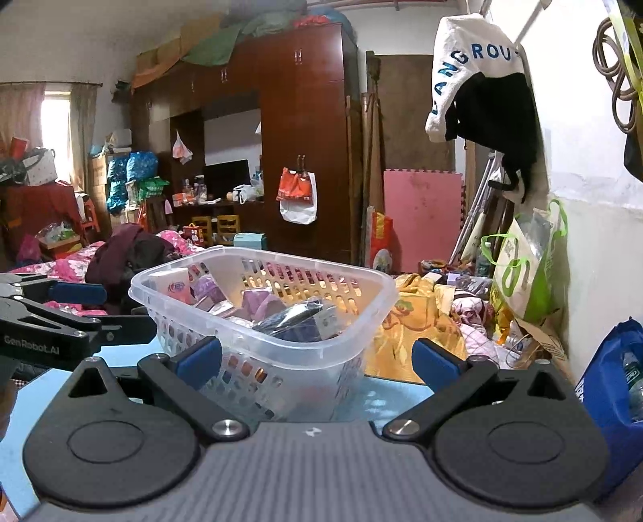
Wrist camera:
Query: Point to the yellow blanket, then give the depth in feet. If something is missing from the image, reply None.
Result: (418, 321), 2.8 feet
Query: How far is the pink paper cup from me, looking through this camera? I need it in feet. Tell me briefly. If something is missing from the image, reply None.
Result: None
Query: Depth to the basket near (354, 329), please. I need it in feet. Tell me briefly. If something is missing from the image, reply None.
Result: The basket near (354, 329) is at a depth of 0.7 feet.
